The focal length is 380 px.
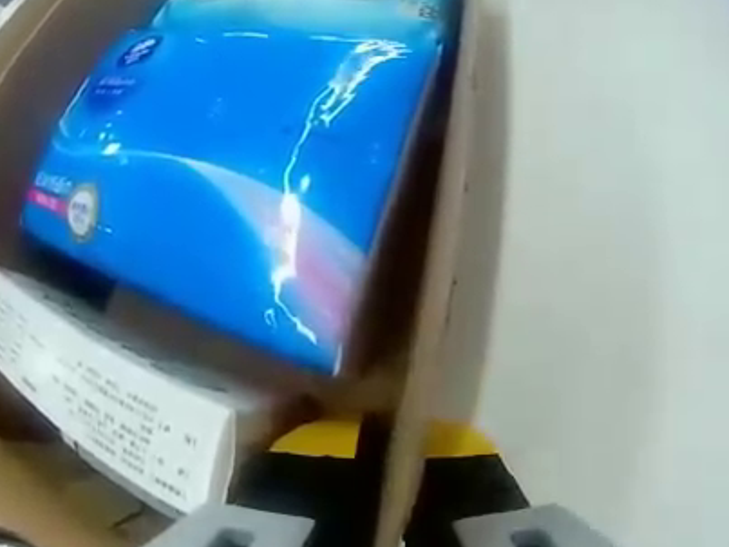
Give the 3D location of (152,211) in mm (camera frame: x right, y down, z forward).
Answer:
(-54, -15, 86)

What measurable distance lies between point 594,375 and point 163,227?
0.142 metres

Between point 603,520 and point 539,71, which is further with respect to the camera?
point 539,71

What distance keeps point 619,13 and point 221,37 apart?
9.09 inches

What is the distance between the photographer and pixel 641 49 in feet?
0.485

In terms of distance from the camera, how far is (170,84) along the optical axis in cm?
9.6

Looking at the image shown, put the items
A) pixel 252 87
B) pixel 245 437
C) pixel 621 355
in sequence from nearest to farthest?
pixel 245 437 < pixel 252 87 < pixel 621 355

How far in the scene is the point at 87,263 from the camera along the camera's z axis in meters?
0.090

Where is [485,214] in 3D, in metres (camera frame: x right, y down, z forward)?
(0.044, -0.021, 0.133)

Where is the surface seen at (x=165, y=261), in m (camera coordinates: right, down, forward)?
(-0.049, -0.002, 0.085)

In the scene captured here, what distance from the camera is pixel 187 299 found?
8.4cm

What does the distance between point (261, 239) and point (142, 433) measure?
0.051 metres

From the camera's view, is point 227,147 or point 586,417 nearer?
point 227,147

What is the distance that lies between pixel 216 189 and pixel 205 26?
0.075 m

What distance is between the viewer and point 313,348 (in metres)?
0.078

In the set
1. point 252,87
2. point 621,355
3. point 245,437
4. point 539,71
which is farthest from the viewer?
point 539,71

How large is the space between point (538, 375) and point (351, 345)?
7.5 centimetres

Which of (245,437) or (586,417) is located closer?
(245,437)

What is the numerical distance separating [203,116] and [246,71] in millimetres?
19

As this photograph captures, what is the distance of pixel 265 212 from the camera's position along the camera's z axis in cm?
8.1

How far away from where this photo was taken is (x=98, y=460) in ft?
0.219

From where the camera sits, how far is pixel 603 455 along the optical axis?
0.106m

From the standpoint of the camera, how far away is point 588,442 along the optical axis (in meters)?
0.108
